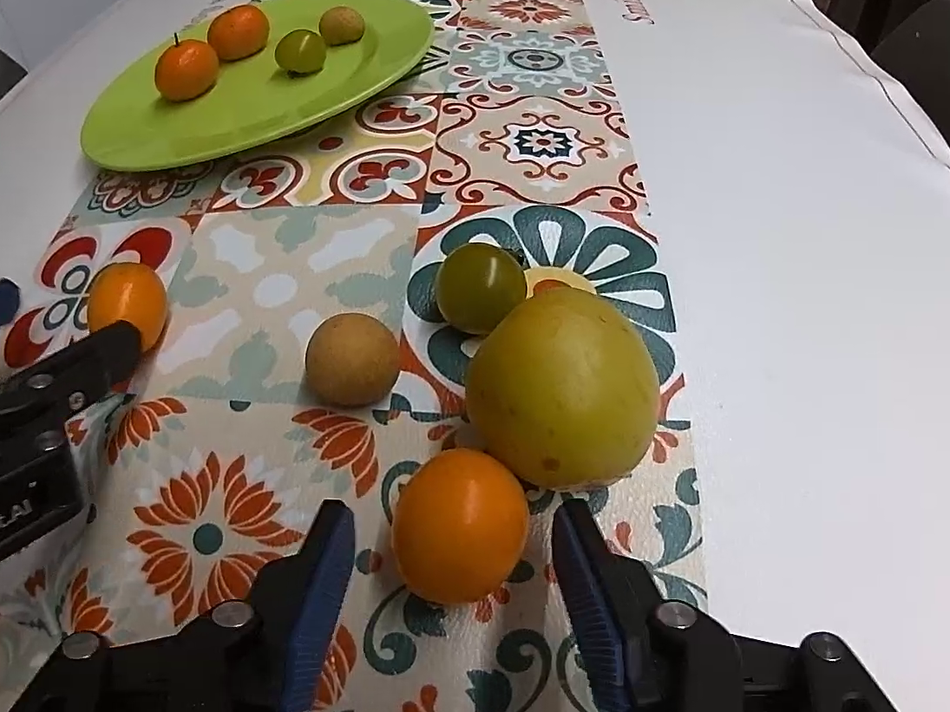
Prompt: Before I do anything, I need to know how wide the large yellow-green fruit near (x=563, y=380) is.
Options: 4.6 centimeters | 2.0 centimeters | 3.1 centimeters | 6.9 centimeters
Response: 4.6 centimeters

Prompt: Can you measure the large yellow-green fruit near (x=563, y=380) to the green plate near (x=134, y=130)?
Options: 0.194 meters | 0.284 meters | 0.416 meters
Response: 0.284 meters

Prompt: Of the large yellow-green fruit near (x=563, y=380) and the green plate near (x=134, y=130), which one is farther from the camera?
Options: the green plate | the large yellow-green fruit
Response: the green plate

